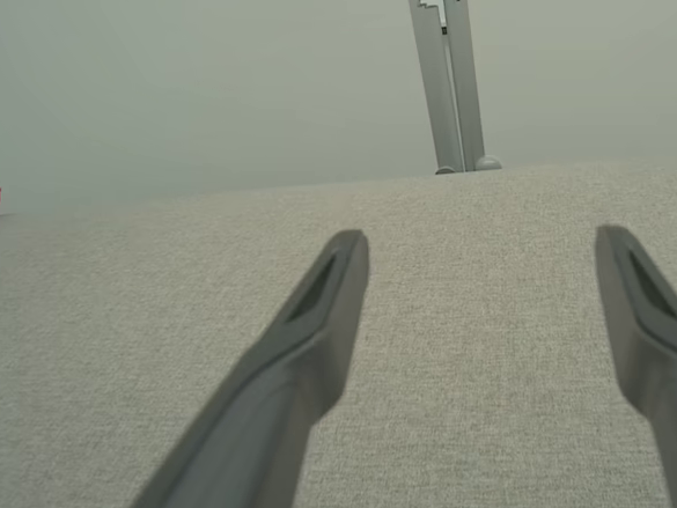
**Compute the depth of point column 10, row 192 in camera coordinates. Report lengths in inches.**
about 41.7in

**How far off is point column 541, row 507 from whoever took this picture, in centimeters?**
about 22.1cm

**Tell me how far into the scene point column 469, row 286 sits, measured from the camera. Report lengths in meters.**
about 0.339m

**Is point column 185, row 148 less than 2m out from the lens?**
yes

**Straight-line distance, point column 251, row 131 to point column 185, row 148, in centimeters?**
about 11.4cm

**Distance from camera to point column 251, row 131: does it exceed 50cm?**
yes

